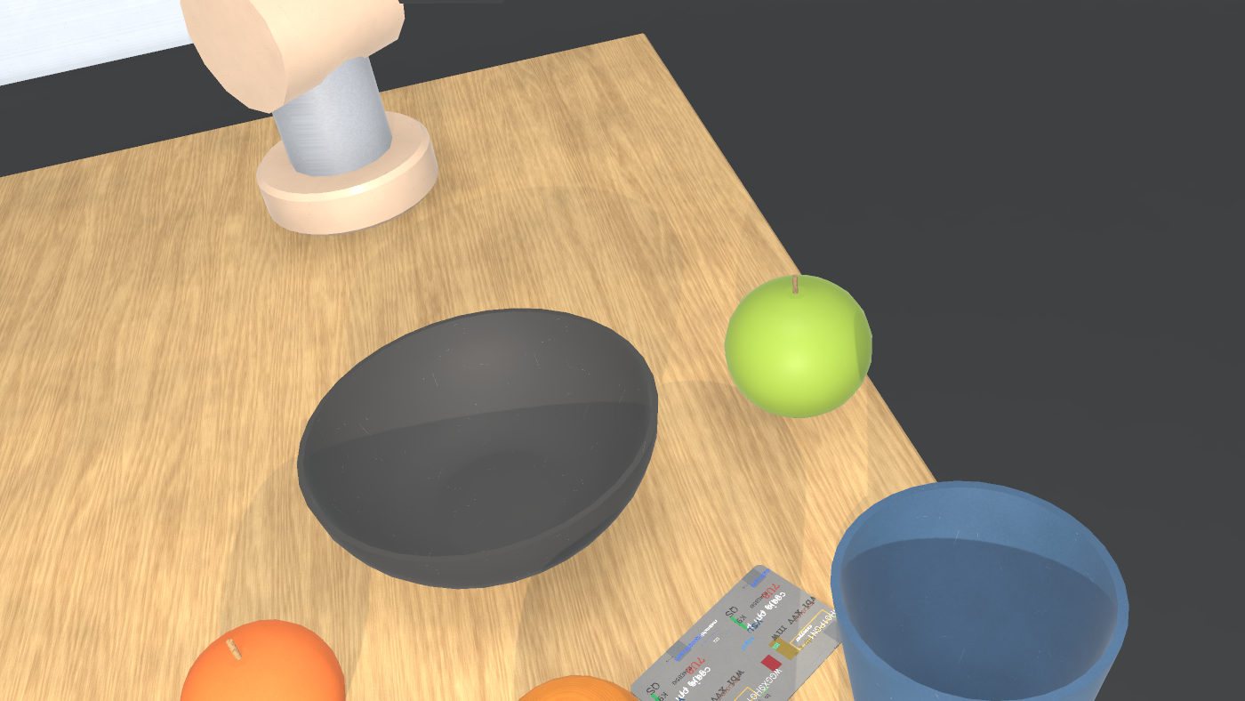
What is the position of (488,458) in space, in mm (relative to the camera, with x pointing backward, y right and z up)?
(-570, -70, -56)

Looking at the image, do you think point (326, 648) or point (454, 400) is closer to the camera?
point (326, 648)

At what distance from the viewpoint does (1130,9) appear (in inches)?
113.61

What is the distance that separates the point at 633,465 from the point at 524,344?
13.3 cm

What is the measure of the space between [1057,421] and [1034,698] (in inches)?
62.16

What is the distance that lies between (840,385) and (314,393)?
1.004 feet

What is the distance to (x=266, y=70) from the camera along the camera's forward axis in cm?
69.8

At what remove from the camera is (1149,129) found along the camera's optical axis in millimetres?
2417

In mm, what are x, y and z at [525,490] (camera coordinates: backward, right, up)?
(-549, -49, -70)

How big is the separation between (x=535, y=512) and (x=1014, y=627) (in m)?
0.23

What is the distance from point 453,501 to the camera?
55.0 centimetres

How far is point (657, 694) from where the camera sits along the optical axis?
452 millimetres

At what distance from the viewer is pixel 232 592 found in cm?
52.7

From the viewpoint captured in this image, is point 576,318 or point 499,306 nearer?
point 576,318

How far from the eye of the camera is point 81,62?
3.57 meters

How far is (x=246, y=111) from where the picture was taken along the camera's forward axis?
3136 mm

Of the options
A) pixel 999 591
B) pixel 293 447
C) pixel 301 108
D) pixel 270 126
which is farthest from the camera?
pixel 270 126
